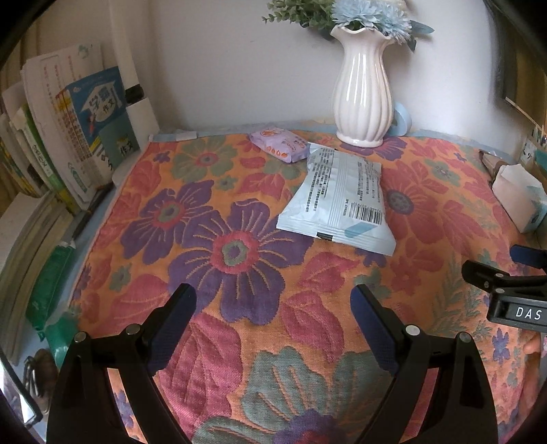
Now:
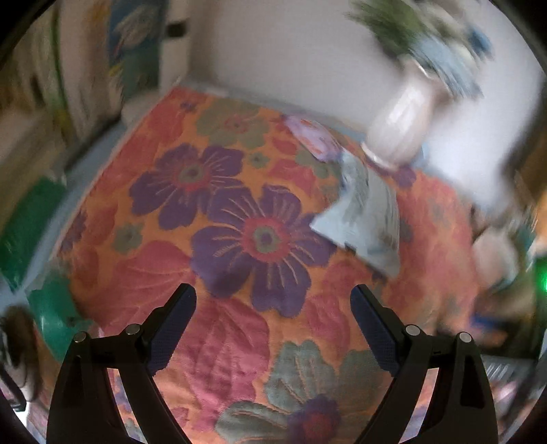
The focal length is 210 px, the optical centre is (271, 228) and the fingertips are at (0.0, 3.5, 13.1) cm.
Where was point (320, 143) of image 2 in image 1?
[284, 146]
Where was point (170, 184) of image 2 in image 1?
[151, 227]
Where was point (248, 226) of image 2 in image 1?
[217, 244]
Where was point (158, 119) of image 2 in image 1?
[138, 175]
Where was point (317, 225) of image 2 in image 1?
[282, 223]
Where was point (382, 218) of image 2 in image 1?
[353, 193]
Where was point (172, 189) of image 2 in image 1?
[153, 230]
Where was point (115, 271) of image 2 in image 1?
[112, 306]
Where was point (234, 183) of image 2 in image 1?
[204, 210]
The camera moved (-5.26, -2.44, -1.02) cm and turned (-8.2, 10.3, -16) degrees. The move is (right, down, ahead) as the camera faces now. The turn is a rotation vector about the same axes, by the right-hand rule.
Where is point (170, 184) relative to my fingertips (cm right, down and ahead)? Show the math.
Match in image 1: (151, 227)
Lens distortion: too large to triangulate
Depth ≈ 16.7 cm
Right of the camera ≈ -8.9 cm
Down from the camera ≈ -3.8 cm
From the fingertips = (right, down, depth) - fingertips = (-8.9, -3.8, 16.7) - (0.0, 3.5, 13.1) = (-8.9, -7.3, 3.6) cm
Would the fingertips close on that exact spot? no
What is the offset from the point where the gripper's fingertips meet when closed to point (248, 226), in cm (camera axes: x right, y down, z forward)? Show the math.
Match in image 1: (217, 244)
Lens distortion: small
Without the rotation = (217, 244) rotated by (8.2, -10.3, 16) degrees = (176, 192)
Disparity in x = 176 - 248 = -72 px
Pixels from centre = 176 - 271 = -95 px
Depth = (focal length · move right - pixels from centre · move ahead) / disparity = (210 · (-5.26) - (-95) · (-1.02)) / (-72) = (-1104.6 - 96.9) / (-72) = -1201.5 / (-72) = 16.7 cm
Right of the camera = (x - centre x) · depth / focal length = (248 - 271) · 16.7 / 210 = -1.8 cm
Down from the camera = (y - centre y) · depth / focal length = (226 - 228) · 16.7 / 210 = -0.2 cm
From the fingertips = (right, down, depth) - fingertips = (-1.8, -0.2, 16.7) - (0.0, 3.5, 13.1) = (-1.8, -3.7, 3.6) cm
Would the fingertips close on that exact spot? no
